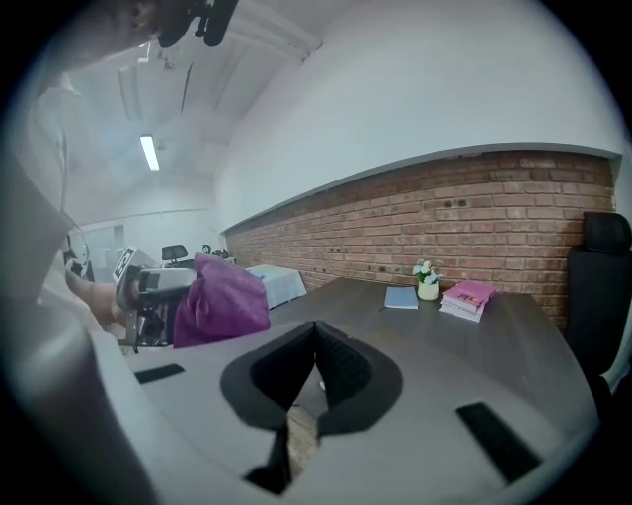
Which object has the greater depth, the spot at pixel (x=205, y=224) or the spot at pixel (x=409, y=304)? The spot at pixel (x=205, y=224).
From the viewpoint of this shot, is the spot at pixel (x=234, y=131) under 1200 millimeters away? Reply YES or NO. NO.
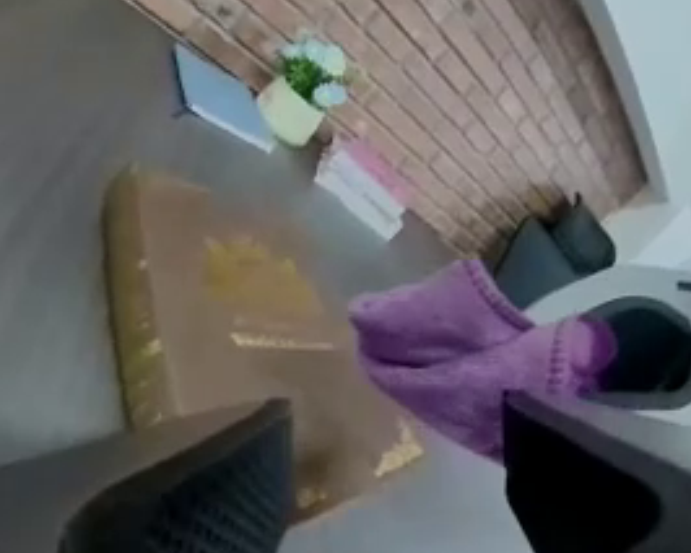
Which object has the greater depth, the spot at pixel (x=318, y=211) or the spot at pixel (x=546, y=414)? The spot at pixel (x=318, y=211).
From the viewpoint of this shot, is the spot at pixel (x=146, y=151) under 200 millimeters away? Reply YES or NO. NO.
